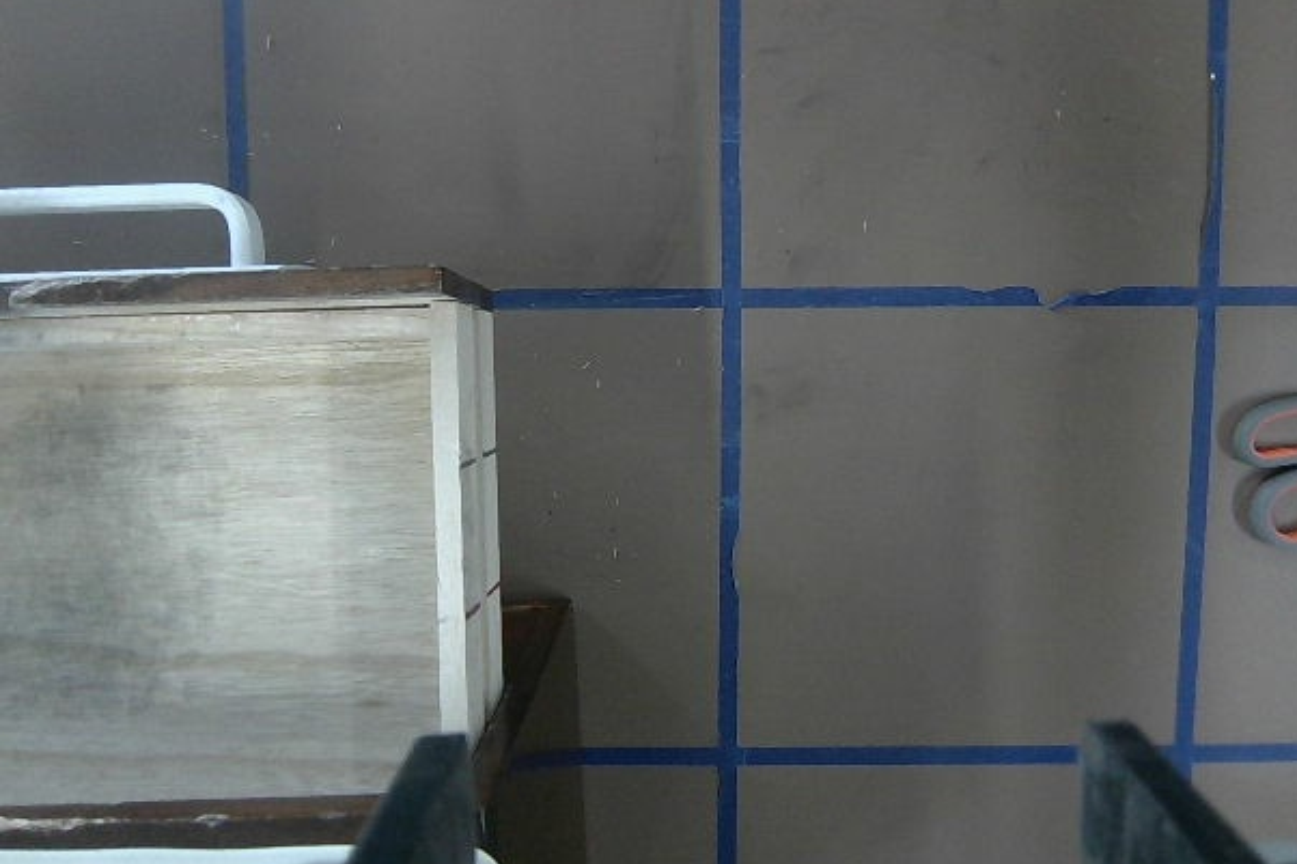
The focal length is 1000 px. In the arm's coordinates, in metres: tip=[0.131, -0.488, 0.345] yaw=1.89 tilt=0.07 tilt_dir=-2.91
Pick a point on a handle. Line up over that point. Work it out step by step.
Handle: at (1246, 451)
Going straight down, the gripper lands at: (720, 481)
Error right in the image ≈ 0.265 m
Error up in the image ≈ 0.010 m
Image right, in the arm's axes = (cos(yaw), sin(yaw)) = (cos(1.89), sin(1.89)) = (-0.314, 0.949)
Image up, in the arm's axes = (-sin(yaw), cos(yaw)) = (-0.949, -0.314)
Move = error right × image right + error up × image up = 0.265 × (-0.314, 0.949) + 0.010 × (-0.949, -0.314) = (-0.093, 0.248) m
Goal = tip + move = (0.131, -0.488) + (-0.093, 0.248) = (0.038, -0.240) m
Distance to move = √((-0.093)² + 0.248²) = 0.265 m
Lined up already (within 0.02 m)? 0.265 ≥ 0.02, so no
